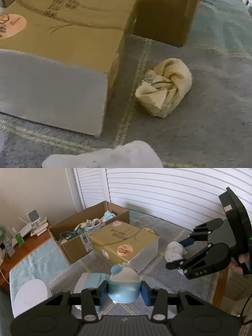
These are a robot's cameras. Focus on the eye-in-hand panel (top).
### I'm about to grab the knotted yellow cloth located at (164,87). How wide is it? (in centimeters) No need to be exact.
3cm

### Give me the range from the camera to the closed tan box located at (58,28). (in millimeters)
174mm

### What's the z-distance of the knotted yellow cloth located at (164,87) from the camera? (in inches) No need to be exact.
8in

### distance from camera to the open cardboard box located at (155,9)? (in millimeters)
256mm

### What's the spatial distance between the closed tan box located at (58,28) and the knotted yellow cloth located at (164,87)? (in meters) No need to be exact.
0.09m

